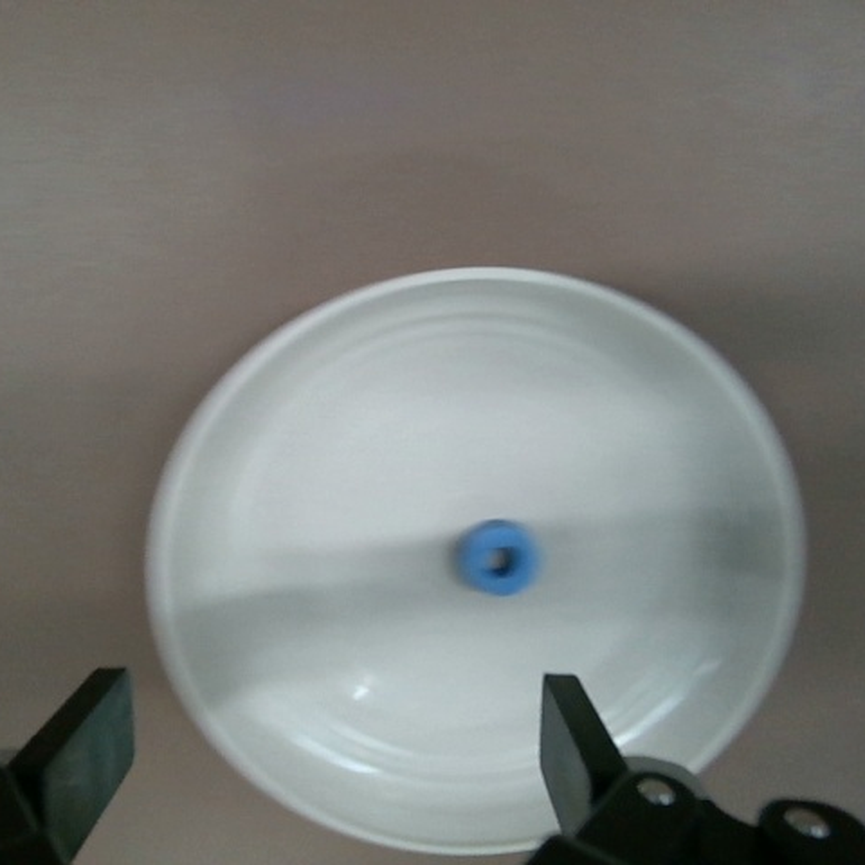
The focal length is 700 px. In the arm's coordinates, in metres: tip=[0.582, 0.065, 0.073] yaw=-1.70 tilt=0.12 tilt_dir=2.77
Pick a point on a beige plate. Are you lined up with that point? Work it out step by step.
Beige plate: at (348, 451)
Where the gripper would land: (360, 563)
Offset right in the picture ≈ -0.003 m
Offset up in the picture ≈ 0.039 m
Picture right, in the arm's axes = (cos(yaw), sin(yaw)) = (cos(-1.70), sin(-1.70)) = (-0.129, -0.992)
Picture up, in the arm's axes = (-sin(yaw), cos(yaw)) = (0.992, -0.129)
Move = offset right × picture right + offset up × picture up = -0.003 × (-0.129, -0.992) + 0.039 × (0.992, -0.129) = (0.039, -0.002) m
Goal = tip + move = (0.582, 0.065) + (0.039, -0.002) = (0.621, 0.063) m
Length of the move = √(0.039² + (-0.002)²) = 0.039 m
Lined up (within 0.02 m)? 0.039 ≥ 0.02, so no
